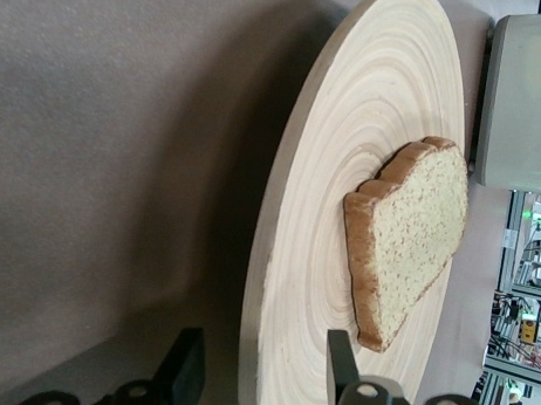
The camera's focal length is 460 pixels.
Query: What is the distance between the camera and the spot at (463, 348)? No need to be exact.
Result: Around 35in
Query: Depth of the spot at (79, 325) from the viewer? No need to be exact.
Result: Around 6in
Query: Can you estimate how far the spot at (79, 325) is from the plate at (383, 67)? No need to be exact.
Result: Around 8in
Query: Depth of the plate at (383, 67) from the viewer? No need to be exact.
Result: Around 10in
Query: How far off is the spot at (213, 333) from whoever took this picture? No need to be exact.
Result: Around 8in
